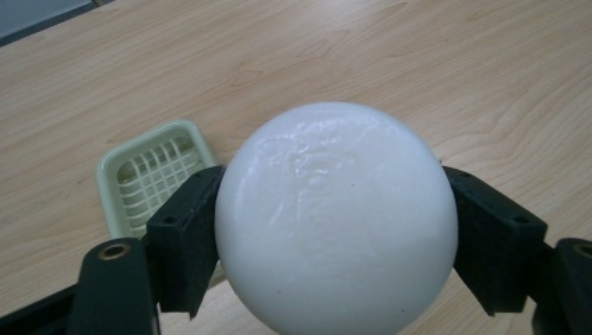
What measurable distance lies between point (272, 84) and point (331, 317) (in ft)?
0.81

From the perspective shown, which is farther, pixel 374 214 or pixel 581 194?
pixel 581 194

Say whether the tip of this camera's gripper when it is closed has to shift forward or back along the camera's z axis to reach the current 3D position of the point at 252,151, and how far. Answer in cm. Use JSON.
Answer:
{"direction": "back", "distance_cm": 3.4}

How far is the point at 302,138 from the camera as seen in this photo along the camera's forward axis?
78 millimetres

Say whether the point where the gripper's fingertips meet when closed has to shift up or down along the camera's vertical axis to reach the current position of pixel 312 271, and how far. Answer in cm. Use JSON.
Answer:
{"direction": "down", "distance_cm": 1.6}

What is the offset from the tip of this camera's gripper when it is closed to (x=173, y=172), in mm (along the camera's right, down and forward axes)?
(-106, -4, 126)

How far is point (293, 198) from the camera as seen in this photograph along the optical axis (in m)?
0.07

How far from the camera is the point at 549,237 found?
216mm

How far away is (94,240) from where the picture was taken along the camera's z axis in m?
0.24

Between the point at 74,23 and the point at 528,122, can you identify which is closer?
the point at 528,122

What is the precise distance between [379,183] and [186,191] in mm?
50

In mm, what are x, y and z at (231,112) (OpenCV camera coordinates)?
(-60, -51, 277)

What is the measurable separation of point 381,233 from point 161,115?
0.26 meters

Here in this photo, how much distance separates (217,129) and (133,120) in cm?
8.2

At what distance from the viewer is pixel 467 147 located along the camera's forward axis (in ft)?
0.81

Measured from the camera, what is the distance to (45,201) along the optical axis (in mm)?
255

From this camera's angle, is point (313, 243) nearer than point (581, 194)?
Yes

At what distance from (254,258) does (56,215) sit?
0.26 metres

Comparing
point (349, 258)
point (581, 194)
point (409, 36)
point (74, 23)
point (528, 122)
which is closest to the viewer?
point (349, 258)

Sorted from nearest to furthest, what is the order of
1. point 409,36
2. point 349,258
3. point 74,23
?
point 349,258
point 409,36
point 74,23

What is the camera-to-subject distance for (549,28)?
0.949 feet

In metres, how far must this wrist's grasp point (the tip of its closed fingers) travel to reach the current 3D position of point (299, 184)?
0.04

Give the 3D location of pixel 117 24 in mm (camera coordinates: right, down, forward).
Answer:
(-197, -159, 333)

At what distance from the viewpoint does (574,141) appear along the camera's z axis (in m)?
0.24

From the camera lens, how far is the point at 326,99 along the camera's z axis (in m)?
0.28

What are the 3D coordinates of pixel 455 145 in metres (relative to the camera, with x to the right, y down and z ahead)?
(0.132, -0.018, 0.249)

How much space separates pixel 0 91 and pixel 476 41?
47.6 cm
